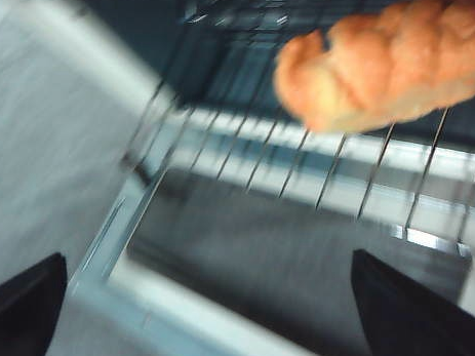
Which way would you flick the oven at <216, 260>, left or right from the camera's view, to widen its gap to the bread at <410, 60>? left
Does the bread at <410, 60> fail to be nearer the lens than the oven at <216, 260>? no
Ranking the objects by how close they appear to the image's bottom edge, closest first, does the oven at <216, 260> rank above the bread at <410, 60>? yes
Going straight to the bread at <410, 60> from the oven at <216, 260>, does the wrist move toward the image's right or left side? right
